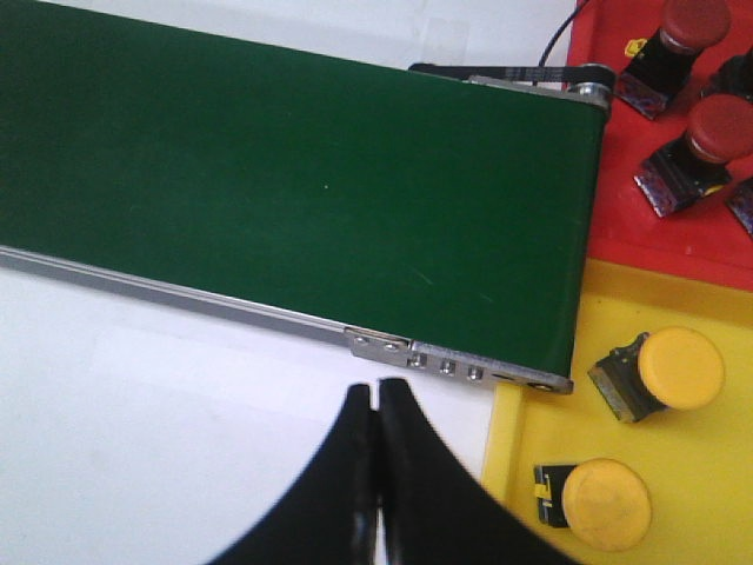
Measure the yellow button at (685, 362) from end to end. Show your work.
Physical size ~ 3.7 cm
Opposite edges: (653, 395), (708, 340)
Apparent size = sqrt((708 - 653)**2 + (395 - 340)**2) = 78 px
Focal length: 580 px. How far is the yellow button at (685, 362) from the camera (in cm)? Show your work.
Depth = focal length * physical size / apparent size = 580 * 3.7 / 78 = 27.5 cm
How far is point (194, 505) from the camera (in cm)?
33.0
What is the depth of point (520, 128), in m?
0.32
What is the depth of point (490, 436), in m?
0.31
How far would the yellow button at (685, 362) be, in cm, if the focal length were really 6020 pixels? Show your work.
Depth = focal length * physical size / apparent size = 6020 * 3.7 / 78 = 285.6 cm
